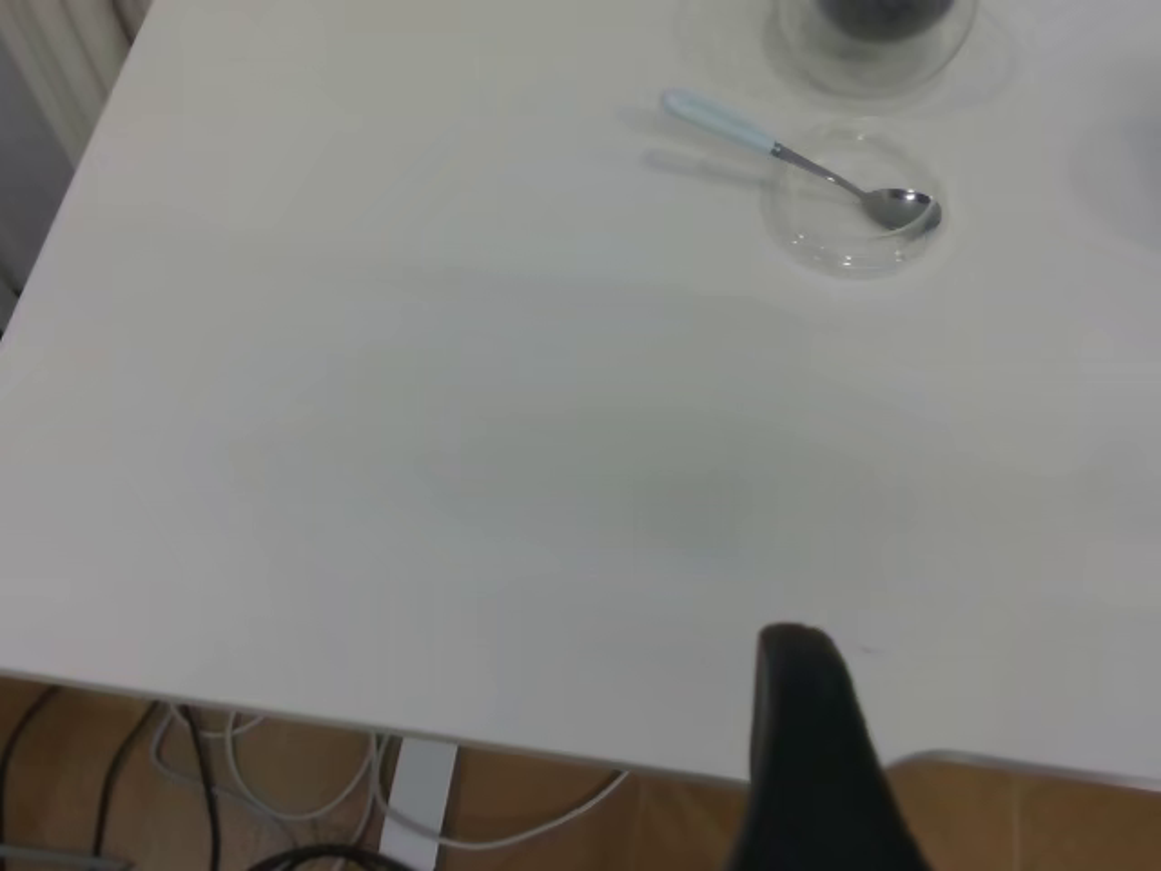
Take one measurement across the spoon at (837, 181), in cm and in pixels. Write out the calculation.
Actual size ≈ 15.3 cm
Edges: (663, 105), (937, 225)
Apparent size = √((937 - 663)² + (225 - 105)²) = 299 px
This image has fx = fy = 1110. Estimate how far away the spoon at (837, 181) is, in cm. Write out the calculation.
Distance = focal length × actual size / apparent size = 1110 × 15.3 / 299 = 56.8 cm
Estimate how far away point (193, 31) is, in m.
0.615
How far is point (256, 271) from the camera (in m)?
0.547
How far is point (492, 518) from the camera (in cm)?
49.0
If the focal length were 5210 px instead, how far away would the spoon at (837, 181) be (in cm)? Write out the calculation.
Distance = focal length × actual size / apparent size = 5210 × 15.3 / 299 = 266.6 cm
